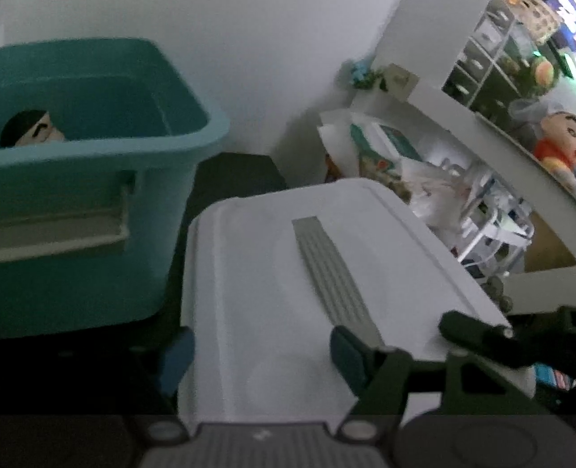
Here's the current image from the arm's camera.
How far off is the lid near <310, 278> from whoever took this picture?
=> 202 mm
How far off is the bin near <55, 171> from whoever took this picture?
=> 100 mm
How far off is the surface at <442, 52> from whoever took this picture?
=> 359 mm
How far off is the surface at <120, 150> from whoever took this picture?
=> 110 mm
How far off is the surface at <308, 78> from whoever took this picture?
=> 471 mm
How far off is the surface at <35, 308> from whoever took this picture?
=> 157 mm
